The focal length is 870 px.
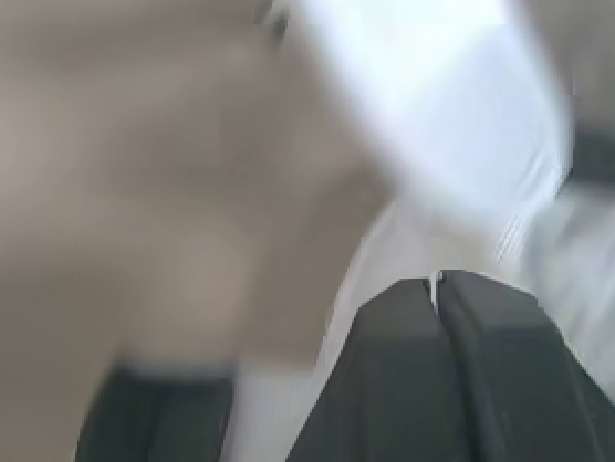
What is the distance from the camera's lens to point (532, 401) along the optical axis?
65mm

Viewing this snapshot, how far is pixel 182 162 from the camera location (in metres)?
0.18

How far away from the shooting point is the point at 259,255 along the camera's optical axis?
173mm

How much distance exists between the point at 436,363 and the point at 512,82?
0.07 meters

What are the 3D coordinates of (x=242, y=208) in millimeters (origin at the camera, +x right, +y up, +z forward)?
(-13, 4, 179)

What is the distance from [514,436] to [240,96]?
14.8 centimetres

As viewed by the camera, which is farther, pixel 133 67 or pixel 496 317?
pixel 133 67

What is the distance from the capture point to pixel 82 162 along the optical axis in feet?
0.56

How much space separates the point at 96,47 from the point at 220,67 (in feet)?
0.09

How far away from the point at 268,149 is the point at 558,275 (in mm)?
87

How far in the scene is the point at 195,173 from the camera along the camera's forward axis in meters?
0.18

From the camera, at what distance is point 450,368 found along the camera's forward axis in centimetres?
7.0

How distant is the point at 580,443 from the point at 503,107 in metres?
0.07

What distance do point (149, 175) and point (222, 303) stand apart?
0.103 feet

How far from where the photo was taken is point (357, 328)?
0.254 ft

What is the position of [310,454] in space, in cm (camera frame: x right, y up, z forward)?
(0.0, -1.7, 6.5)

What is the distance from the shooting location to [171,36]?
203 millimetres

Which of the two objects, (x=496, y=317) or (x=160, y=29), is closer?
(x=496, y=317)

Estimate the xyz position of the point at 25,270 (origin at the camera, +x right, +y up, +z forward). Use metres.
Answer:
(-0.047, -0.007, 0.150)

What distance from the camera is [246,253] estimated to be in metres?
0.17
